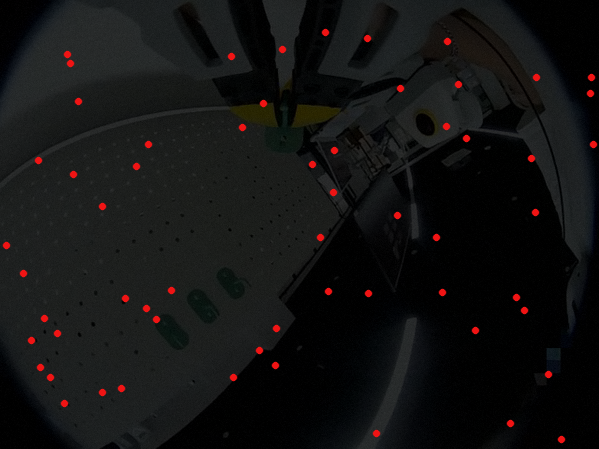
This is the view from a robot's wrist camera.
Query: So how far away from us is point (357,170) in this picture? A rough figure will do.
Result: 483 centimeters.
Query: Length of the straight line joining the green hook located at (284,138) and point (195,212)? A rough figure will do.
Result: 19 centimeters.
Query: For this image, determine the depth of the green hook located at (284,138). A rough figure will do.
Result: 12 centimeters.
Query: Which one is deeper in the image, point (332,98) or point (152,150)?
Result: Point (152,150).
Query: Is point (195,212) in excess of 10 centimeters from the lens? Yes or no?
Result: Yes.
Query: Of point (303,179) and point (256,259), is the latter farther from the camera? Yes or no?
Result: No.
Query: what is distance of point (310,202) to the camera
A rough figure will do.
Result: 44 centimeters.
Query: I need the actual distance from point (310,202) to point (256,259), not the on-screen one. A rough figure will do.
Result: 20 centimeters.
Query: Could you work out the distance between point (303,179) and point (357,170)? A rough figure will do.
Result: 484 centimeters.
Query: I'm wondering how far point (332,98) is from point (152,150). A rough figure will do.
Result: 29 centimeters.
